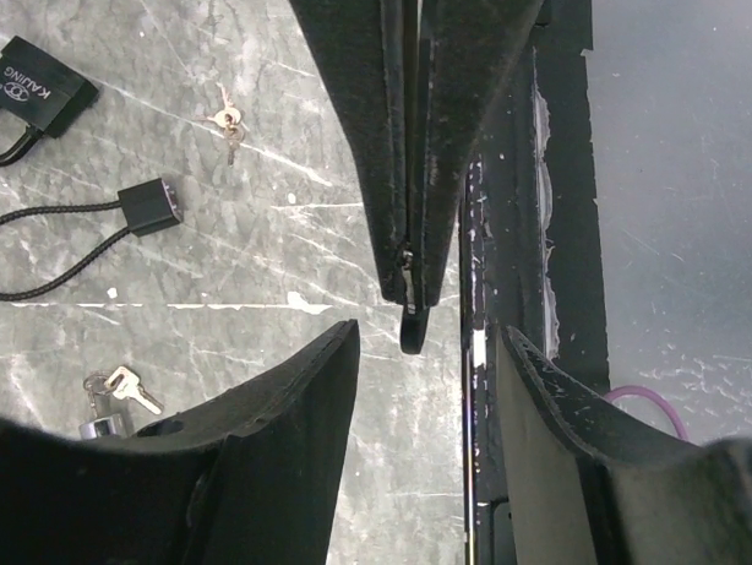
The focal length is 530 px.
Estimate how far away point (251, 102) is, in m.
0.418
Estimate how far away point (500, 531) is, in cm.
40.1
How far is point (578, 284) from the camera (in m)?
0.452
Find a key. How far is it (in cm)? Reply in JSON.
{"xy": [124, 381], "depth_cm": 36.2}
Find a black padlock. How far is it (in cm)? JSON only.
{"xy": [30, 86], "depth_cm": 35.8}
